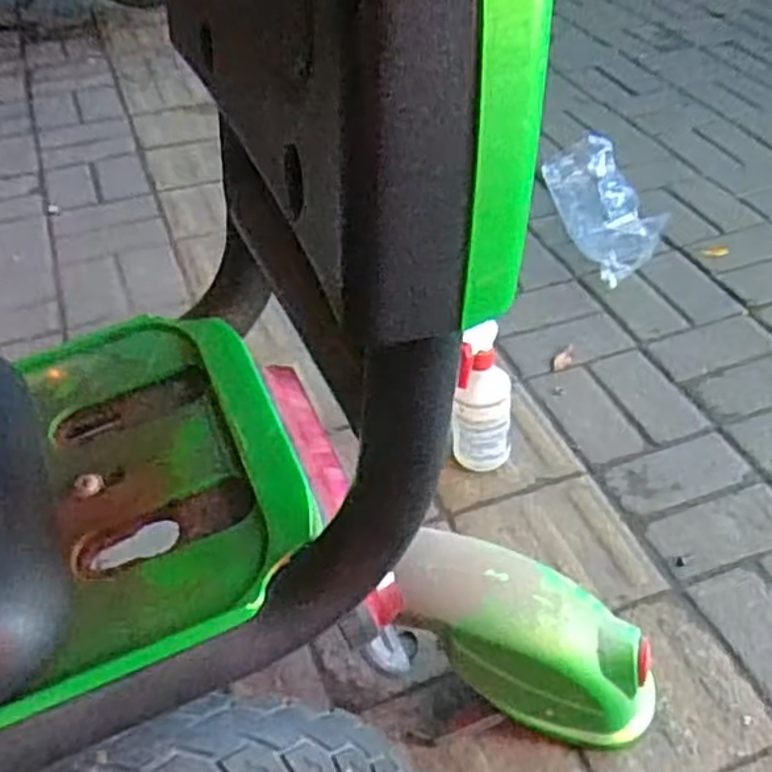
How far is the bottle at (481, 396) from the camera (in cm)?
98.0
